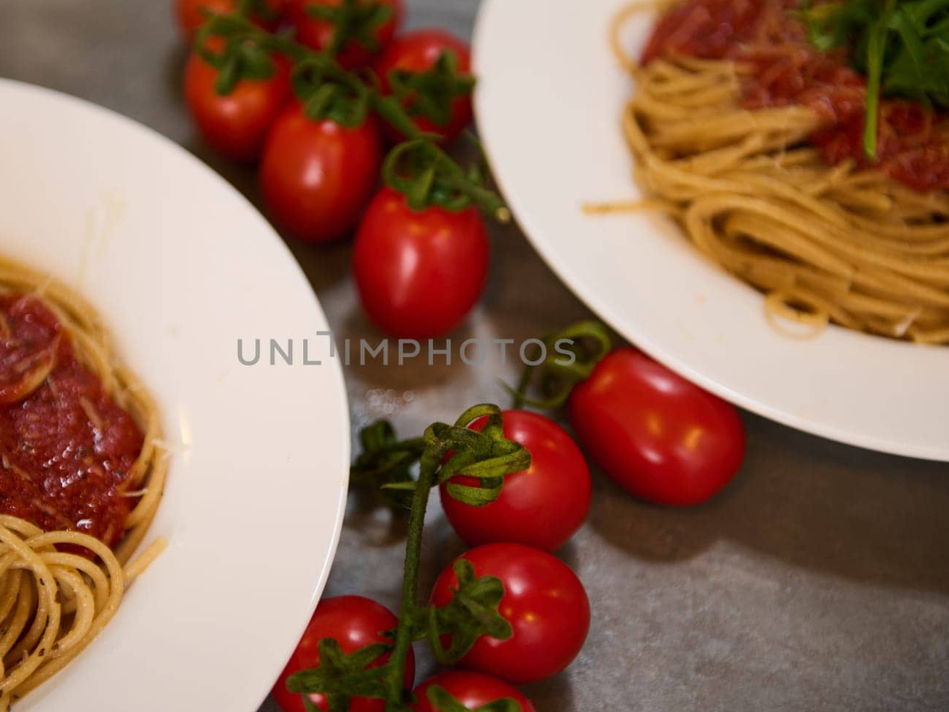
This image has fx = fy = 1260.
<question>From the camera, how far is the cluster of cherry tomatoes @ (542, 522)? Round it. Reply in plain English.</question>
<answer>The depth is 28 centimeters.</answer>
<question>How far back from the lens is the red ripe tomato @ (656, 431)? Round it. Reply in plain English.</question>
<answer>Somewhere near 29 centimeters.</answer>
<question>Is the tomato vine @ (413, 613) or is the point at (924, 201) the farther one from the camera? Reply in plain English.</question>
<answer>My answer is the point at (924, 201).</answer>
<question>Could you estimate how far the point at (275, 324) is from the camera? Round it. Reply in plain English.</question>
<answer>It's about 27 centimeters away.</answer>
<question>I want to know how far the point at (274, 369) is from the red ripe tomato @ (656, 431). Round it. Reply in plain English.</question>
<answer>Looks like 9 centimeters.</answer>
<question>Compute the depth of the point at (274, 369) in camera coordinates. Round it. Reply in plain English.</question>
<answer>Looks like 27 centimeters.</answer>
<question>Checking: how far is the cluster of cherry tomatoes @ (542, 522) from the point at (275, 324)? Round it. Reply in plain English.</question>
<answer>Looks like 7 centimeters.</answer>
